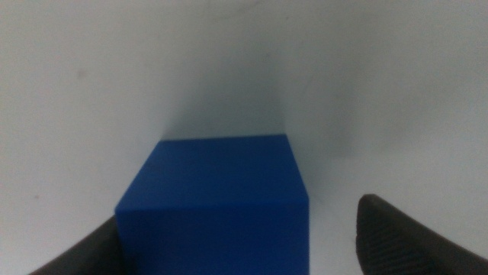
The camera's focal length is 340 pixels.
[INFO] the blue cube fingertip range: 1.4 in.
